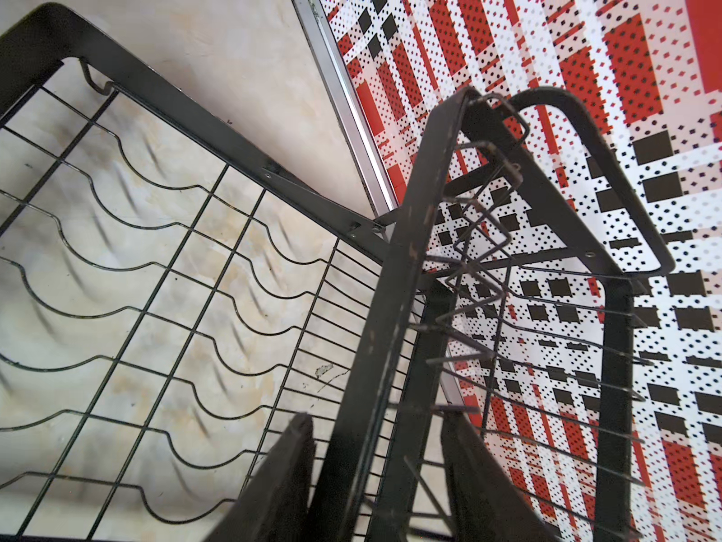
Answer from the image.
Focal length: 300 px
Going by depth from the camera, is the dish rack located at (391, 296) the nearer one relative to the point at (502, 356)? Return a boolean. true
how far apart the dish rack located at (391, 296) and the point at (702, 230) approx. 0.285 meters
How far off is the point at (700, 388) from whoever took this picture? approx. 0.256 meters
What is the distance between the camera and the point at (702, 230)? approx. 0.217 meters
